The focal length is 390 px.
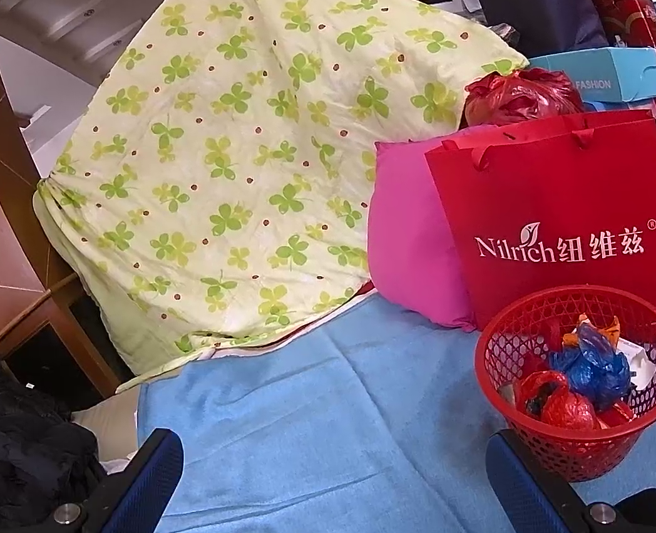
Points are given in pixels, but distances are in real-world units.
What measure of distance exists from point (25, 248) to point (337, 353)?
39.26 inches

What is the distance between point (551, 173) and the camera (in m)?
0.407

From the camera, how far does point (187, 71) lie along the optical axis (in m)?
1.110

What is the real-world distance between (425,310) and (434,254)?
11.9 centimetres

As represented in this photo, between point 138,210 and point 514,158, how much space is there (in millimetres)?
1099

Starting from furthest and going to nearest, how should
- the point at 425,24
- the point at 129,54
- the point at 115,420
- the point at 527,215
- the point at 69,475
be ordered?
1. the point at 129,54
2. the point at 115,420
3. the point at 425,24
4. the point at 69,475
5. the point at 527,215

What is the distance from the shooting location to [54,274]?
103.0cm

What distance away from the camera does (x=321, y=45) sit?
0.923 meters

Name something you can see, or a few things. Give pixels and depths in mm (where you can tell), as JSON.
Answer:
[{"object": "pink cushion", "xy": [408, 233], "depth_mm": 738}, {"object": "red mesh basket", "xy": [571, 456]}, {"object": "blue cloth", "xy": [320, 396], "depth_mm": 696}, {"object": "red paper bag", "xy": [558, 222], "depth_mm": 433}, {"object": "clover-print quilt", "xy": [232, 171], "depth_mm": 1185}, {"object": "crumpled blue bag", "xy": [591, 367], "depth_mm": 325}]

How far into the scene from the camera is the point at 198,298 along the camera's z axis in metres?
1.094

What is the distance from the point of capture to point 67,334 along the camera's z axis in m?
0.985

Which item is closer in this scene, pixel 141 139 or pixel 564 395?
pixel 564 395

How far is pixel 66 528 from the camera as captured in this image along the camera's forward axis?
5.4 cm

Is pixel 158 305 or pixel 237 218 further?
pixel 237 218

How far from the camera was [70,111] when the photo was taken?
348.6 cm

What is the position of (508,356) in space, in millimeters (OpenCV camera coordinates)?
(229, 107, 440)

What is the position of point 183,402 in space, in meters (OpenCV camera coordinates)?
(-0.339, 0.307, 0.811)

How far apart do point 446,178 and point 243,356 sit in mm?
664
